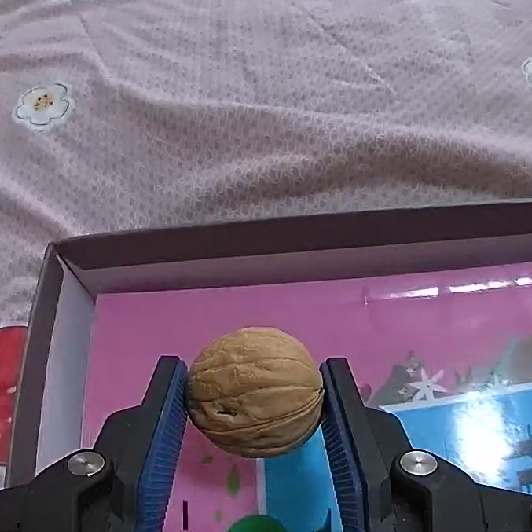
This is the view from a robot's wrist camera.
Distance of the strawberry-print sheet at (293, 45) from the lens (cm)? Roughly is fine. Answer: Its depth is about 24 centimeters.
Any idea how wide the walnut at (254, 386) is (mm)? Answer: About 32 millimeters across.
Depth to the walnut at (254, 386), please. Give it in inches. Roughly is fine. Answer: The walnut at (254, 386) sits about 4 inches away.
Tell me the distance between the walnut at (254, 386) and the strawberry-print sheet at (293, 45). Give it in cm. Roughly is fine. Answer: Close to 19 centimeters.
